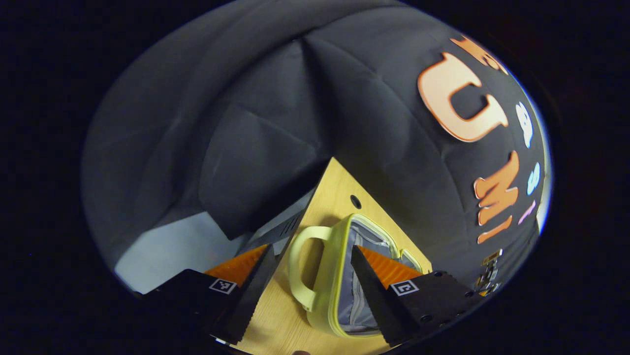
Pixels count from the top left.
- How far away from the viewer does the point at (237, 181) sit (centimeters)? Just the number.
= 59.9
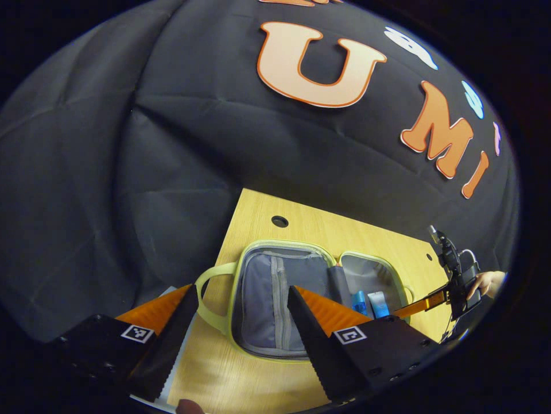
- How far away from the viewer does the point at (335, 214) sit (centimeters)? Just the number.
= 75.9
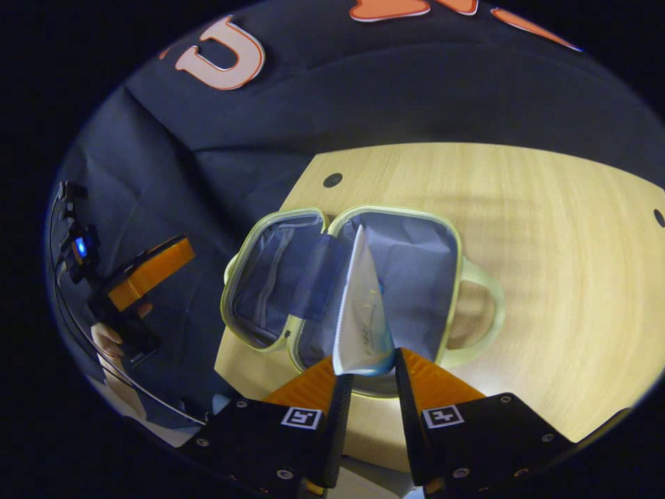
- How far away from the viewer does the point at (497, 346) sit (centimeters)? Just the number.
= 21.8
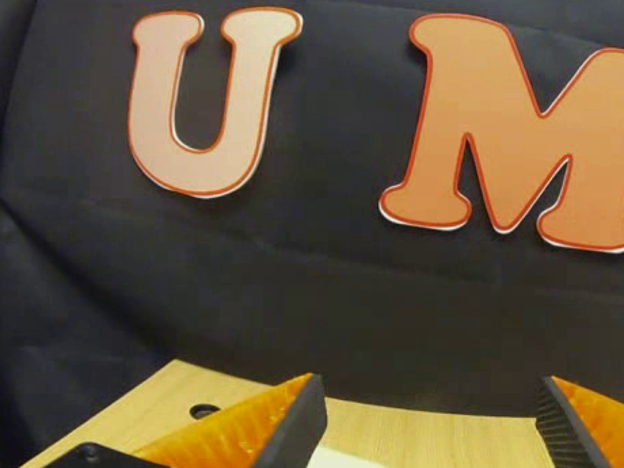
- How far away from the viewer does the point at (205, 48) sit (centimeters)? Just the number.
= 61.8
